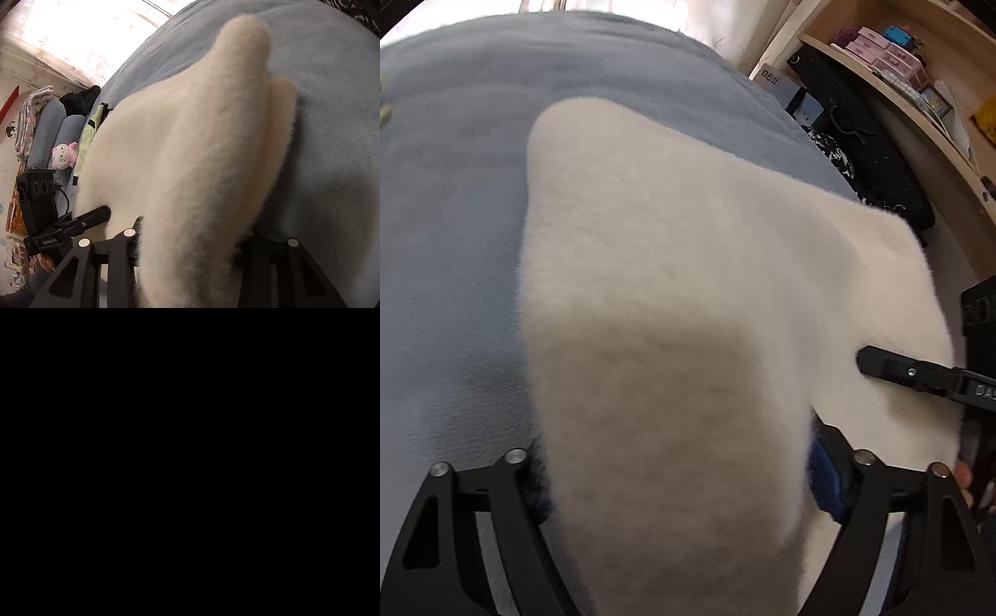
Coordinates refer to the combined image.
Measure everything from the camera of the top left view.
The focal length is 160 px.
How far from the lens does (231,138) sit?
2.76 inches

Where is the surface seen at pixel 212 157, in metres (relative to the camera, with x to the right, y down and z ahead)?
(0.010, 0.002, 0.070)

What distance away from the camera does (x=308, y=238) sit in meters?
0.069

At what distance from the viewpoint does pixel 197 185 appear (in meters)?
0.068

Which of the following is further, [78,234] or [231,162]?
[78,234]

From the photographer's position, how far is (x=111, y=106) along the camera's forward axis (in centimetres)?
56.2

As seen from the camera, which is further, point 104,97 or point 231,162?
point 104,97

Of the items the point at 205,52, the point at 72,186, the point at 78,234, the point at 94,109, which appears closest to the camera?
the point at 78,234

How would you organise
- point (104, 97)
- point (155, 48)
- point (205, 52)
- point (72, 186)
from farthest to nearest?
1. point (104, 97)
2. point (72, 186)
3. point (155, 48)
4. point (205, 52)

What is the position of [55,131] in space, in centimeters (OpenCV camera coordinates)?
(-103.8, -19.3, 86.7)

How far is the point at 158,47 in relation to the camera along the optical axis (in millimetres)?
489

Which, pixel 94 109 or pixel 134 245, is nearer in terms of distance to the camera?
pixel 134 245

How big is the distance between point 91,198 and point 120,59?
1.345 m

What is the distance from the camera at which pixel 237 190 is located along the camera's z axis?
70mm

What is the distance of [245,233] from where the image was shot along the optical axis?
77 mm

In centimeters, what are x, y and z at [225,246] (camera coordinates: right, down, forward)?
(1.8, 4.7, 6.8)

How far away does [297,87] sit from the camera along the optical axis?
115mm

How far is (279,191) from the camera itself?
0.098 meters

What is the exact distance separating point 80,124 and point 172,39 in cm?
104.2

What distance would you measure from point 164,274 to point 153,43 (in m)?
0.797

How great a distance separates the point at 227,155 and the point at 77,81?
1.721 m

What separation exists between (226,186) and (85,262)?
78mm

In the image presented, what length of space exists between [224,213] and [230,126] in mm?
41
